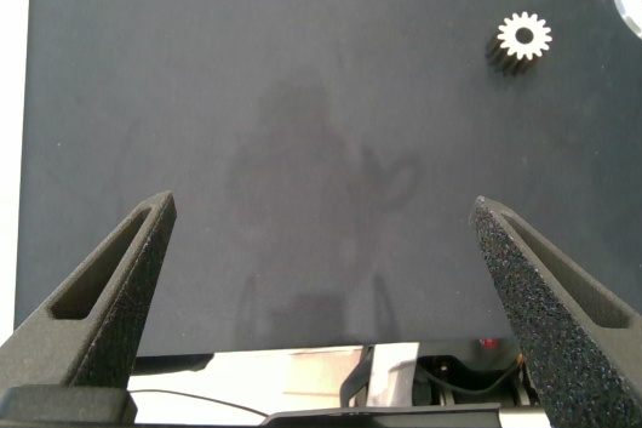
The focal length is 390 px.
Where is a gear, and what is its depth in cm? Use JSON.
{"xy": [517, 46], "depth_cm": 31.9}
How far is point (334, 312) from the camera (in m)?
0.325
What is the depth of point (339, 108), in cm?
34.9
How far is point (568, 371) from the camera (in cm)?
8.0
